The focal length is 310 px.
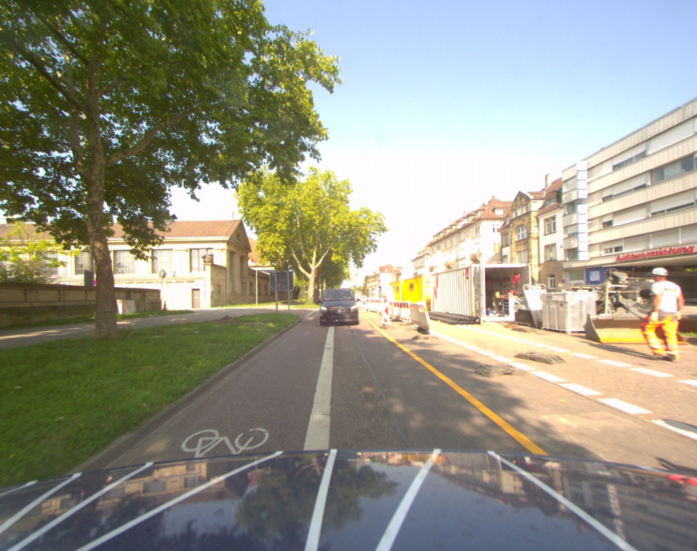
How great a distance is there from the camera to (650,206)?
29.1 meters

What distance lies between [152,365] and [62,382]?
1.43m

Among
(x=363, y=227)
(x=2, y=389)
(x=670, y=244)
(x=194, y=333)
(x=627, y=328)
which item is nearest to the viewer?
(x=2, y=389)

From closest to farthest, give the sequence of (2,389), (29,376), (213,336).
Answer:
(2,389) → (29,376) → (213,336)

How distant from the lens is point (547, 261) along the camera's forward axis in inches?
1659

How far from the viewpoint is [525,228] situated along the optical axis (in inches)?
1901

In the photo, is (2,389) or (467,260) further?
(467,260)

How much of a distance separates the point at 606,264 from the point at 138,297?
139 feet

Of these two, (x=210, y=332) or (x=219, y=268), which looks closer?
(x=210, y=332)

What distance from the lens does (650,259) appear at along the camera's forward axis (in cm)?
2868

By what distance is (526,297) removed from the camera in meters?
11.8

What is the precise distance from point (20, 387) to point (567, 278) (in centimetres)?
4642

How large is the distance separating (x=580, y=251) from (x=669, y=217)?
7.99 meters

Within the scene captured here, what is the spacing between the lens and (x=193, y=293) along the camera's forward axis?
101ft

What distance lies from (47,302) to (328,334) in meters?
12.4

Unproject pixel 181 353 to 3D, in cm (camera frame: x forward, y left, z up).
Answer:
(725, 413, -193)

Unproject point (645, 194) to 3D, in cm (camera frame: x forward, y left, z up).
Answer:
(2938, -2658, 710)

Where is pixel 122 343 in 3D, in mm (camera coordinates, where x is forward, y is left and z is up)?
(8444, 6555, -1958)

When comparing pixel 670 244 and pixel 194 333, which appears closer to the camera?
pixel 194 333

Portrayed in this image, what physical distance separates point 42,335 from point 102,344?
13.6 feet

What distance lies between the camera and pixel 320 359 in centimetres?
763

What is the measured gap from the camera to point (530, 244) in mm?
43881

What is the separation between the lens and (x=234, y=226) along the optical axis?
3786 cm
